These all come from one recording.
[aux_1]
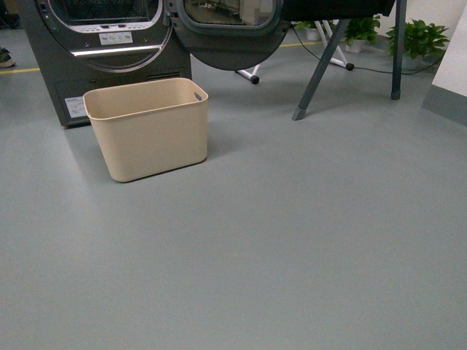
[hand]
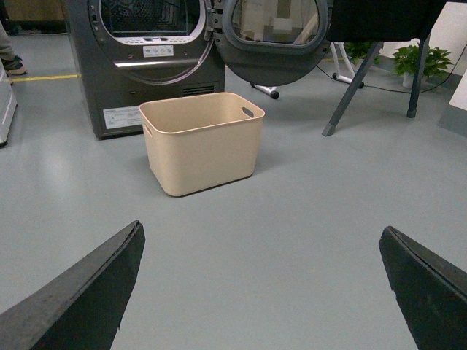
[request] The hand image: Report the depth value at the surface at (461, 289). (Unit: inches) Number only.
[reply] 2.7
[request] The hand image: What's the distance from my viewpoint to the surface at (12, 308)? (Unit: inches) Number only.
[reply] 2.4
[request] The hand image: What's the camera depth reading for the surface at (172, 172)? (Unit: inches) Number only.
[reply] 35.6
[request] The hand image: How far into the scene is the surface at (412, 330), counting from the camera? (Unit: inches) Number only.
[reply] 3.4
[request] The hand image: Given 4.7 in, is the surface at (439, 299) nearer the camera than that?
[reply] Yes.
